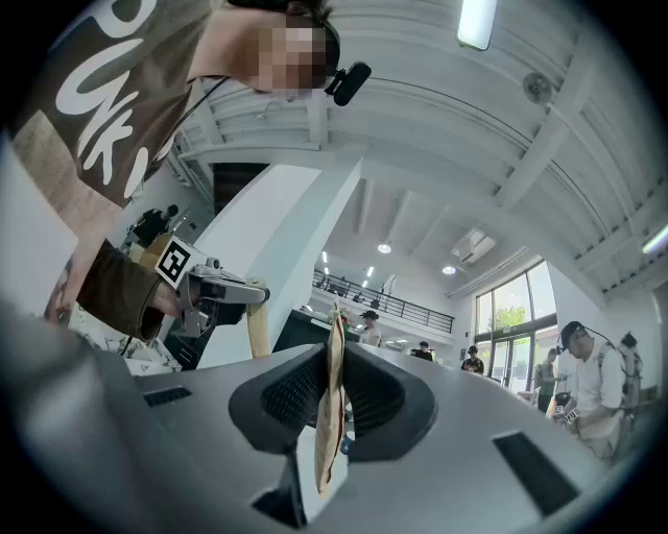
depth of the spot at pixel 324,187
Roughly 95.6 cm
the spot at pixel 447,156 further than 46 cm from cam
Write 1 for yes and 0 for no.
1
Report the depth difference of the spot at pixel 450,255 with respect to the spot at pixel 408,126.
Roughly 506.6 cm
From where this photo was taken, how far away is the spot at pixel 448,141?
Roughly 98.1 cm
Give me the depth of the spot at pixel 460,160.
Roughly 105.7 cm
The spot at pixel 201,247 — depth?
Roughly 104.7 cm
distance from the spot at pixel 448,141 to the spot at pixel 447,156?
Roughly 14.9 cm
